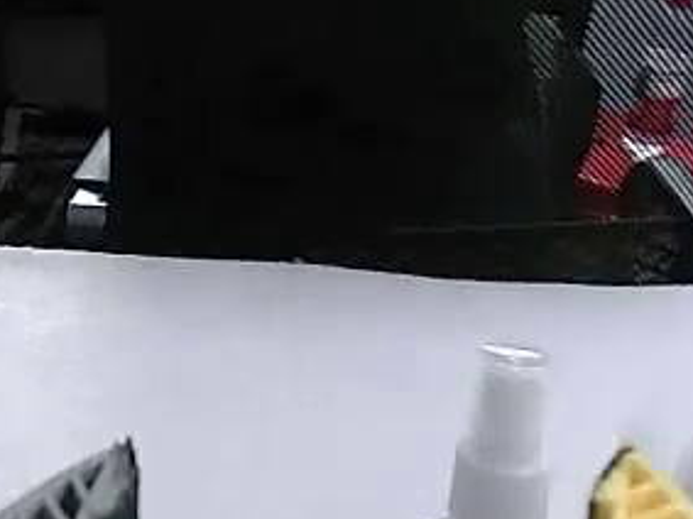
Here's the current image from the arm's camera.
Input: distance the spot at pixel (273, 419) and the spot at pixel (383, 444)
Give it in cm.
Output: The 3D distance between the spot at pixel (273, 419) and the spot at pixel (383, 444) comes to 4.6 cm.
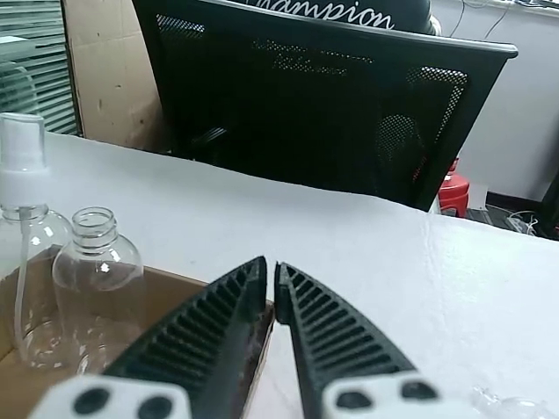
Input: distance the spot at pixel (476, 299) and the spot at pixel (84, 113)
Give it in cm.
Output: The 3D distance between the spot at pixel (476, 299) and the spot at pixel (84, 113) comes to 106.0 cm.
